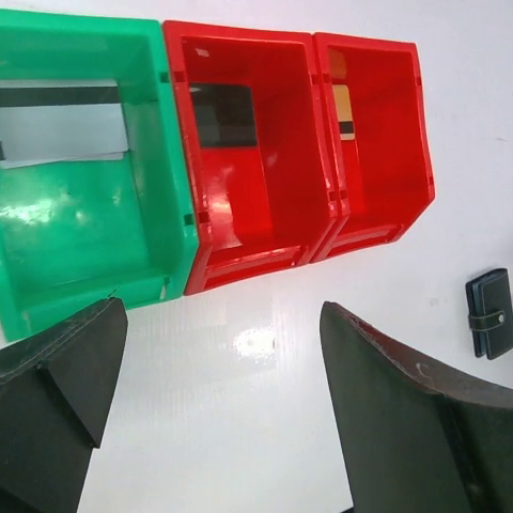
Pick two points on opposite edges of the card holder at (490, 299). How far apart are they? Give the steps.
Physical size ~ 11.1 cm
Edge pixels: (485, 273), (496, 357)
Apparent size = sqrt((496 - 485)**2 + (357 - 273)**2) = 85 px
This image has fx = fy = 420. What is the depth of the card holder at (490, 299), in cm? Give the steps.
Depth = focal length * physical size / apparent size = 420 * 11.1 / 85 = 54.8 cm
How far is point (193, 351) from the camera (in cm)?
35.1
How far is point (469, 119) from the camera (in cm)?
52.8
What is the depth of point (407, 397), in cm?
7.2
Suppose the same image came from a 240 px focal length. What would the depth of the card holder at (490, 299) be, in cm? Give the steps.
Depth = focal length * physical size / apparent size = 240 * 11.1 / 85 = 31.3 cm
